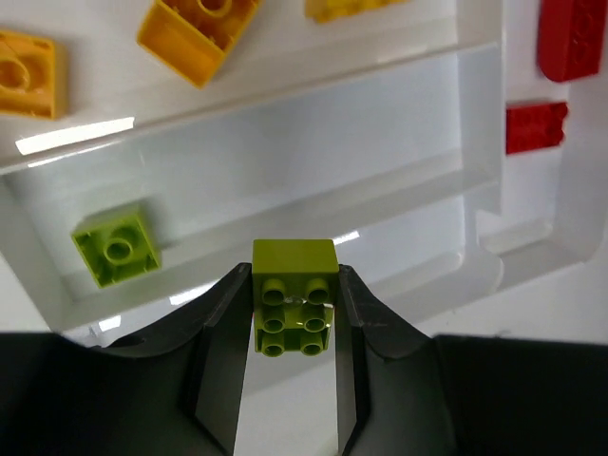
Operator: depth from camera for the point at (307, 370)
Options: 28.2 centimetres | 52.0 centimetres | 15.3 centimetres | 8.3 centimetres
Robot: 28.2 centimetres
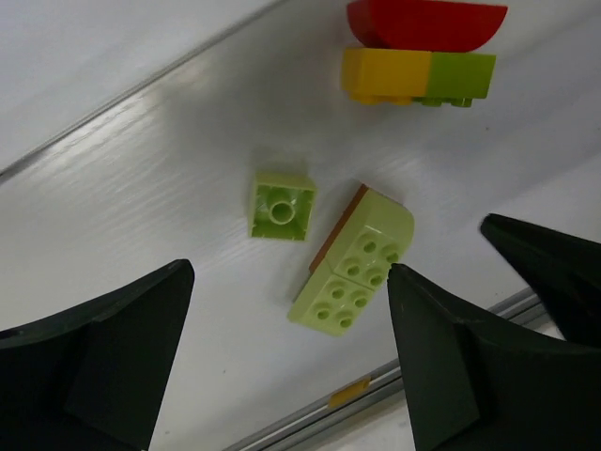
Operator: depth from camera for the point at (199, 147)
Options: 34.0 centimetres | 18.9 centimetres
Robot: 18.9 centimetres
